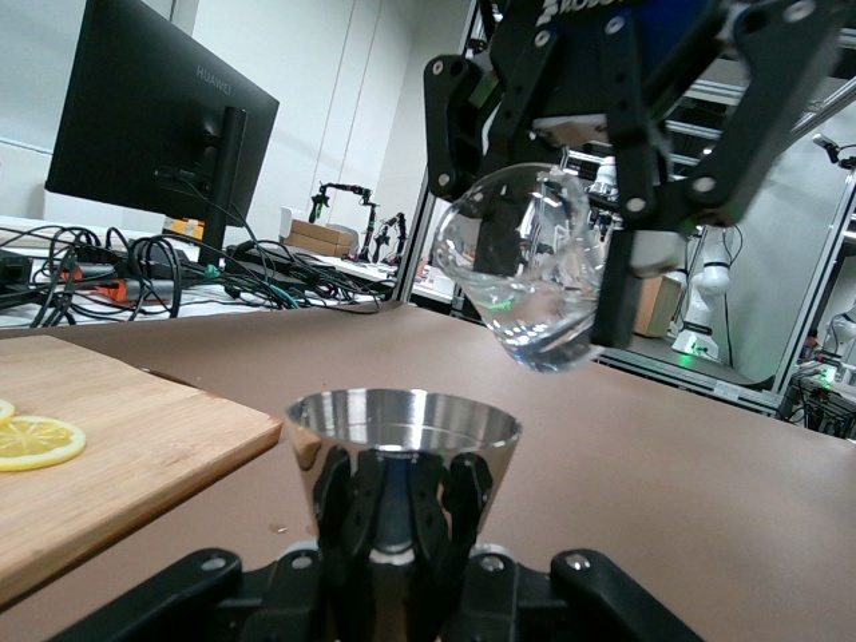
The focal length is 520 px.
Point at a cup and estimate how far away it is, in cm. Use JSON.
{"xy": [528, 273], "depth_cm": 19.4}
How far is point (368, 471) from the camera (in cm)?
8.4
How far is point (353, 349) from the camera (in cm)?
77.1
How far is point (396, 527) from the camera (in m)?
0.086
